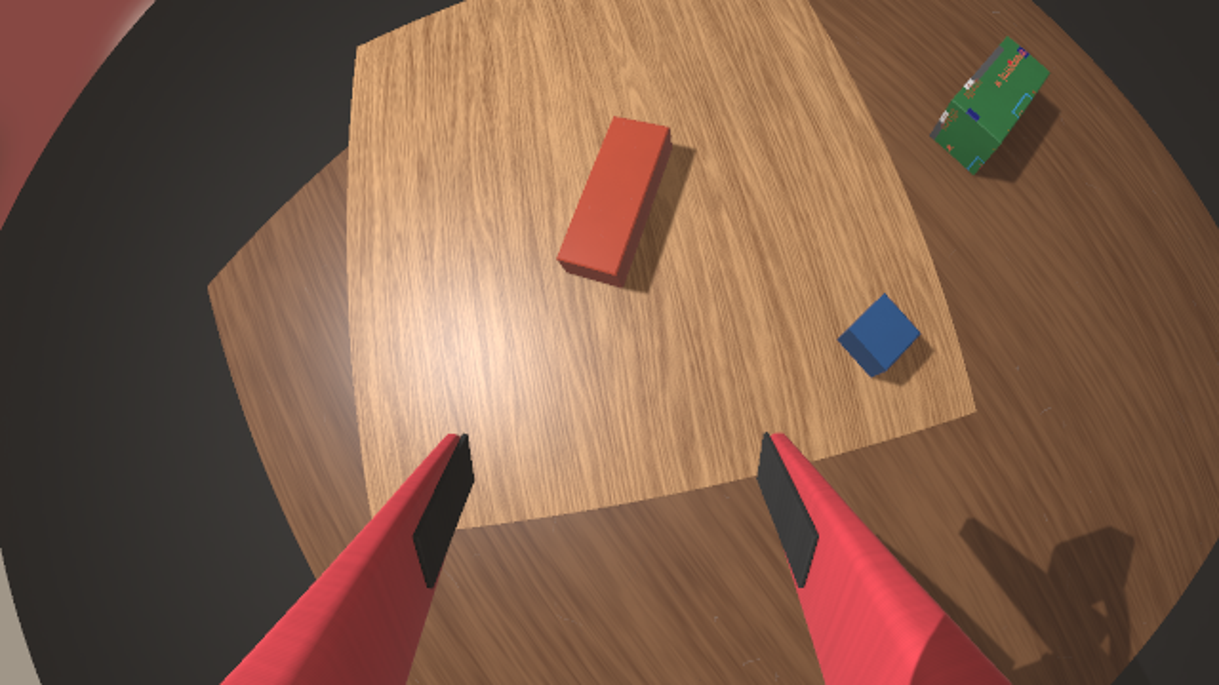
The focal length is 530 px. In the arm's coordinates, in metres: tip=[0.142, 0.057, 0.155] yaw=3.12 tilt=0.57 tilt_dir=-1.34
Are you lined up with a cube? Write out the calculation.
Cube: at (879, 335)
Spot straight below the gripper: (672, 450)
Error right in the image ~ 0.127 m
Error up in the image ~ 0.062 m
Image right, in the arm's axes = (cos(yaw), sin(yaw)) = (cos(3.12), sin(3.12)) = (-1.000, 0.022)
Image up, in the arm's axes = (-sin(yaw), cos(yaw)) = (-0.022, -1.000)
Move = error right * image right + error up * image up = 0.127 * (-1.000, 0.022) + 0.062 * (-0.022, -1.000) = (-0.128, -0.059) m
New position = tip + move = (0.142, 0.057) + (-0.128, -0.059) = (0.014, -0.002) m
Length of the move = sqrt((-0.128)**2 + (-0.059)**2) = 0.141 m
Lined up (within 0.02 m)? 0.141 >= 0.02, so no
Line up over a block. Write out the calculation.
Block: at (616, 202)
Spot straight below the gripper: (672, 450)
Error right in the image ~ -0.030 m
Error up in the image ~ 0.156 m
Image right, in the arm's axes = (cos(yaw), sin(yaw)) = (cos(3.12), sin(3.12)) = (-1.000, 0.022)
Image up, in the arm's axes = (-sin(yaw), cos(yaw)) = (-0.022, -1.000)
Move = error right * image right + error up * image up = -0.030 * (-1.000, 0.022) + 0.156 * (-0.022, -1.000) = (0.027, -0.157) m
New position = tip + move = (0.142, 0.057) + (0.027, -0.157) = (0.169, -0.100) m
Length of the move = sqrt(0.027**2 + (-0.157)**2) = 0.159 m
Lined up before moving (within 0.02 m)? 0.159 >= 0.02, so no
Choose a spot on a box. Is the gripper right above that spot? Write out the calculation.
Box: at (989, 105)
Spot straight below the gripper: (672, 450)
Error right in the image ~ 0.242 m
Error up in the image ~ 0.222 m
Image right, in the arm's axes = (cos(yaw), sin(yaw)) = (cos(3.12), sin(3.12)) = (-1.000, 0.022)
Image up, in the arm's axes = (-sin(yaw), cos(yaw)) = (-0.022, -1.000)
Move = error right * image right + error up * image up = 0.242 * (-1.000, 0.022) + 0.222 * (-0.022, -1.000) = (-0.247, -0.217) m
New position = tip + move = (0.142, 0.057) + (-0.247, -0.217) = (-0.105, -0.160) m
Length of the move = sqrt((-0.247)**2 + (-0.217)**2) = 0.329 m
Lined up (within 0.02 m)? 0.329 >= 0.02, so no
